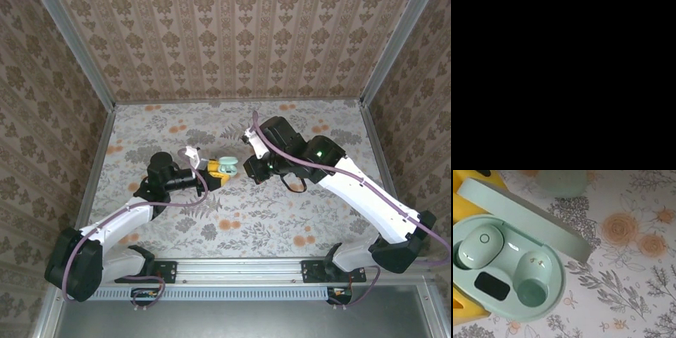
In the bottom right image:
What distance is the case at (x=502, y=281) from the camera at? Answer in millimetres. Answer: 146 mm
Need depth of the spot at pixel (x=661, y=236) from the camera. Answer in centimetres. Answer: 38.9 cm
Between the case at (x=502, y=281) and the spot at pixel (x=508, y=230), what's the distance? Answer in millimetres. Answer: 23 mm
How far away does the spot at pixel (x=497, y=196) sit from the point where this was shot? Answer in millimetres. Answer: 119 mm
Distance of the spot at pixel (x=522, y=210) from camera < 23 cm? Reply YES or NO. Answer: YES
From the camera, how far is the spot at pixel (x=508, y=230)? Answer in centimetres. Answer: 15.1 cm
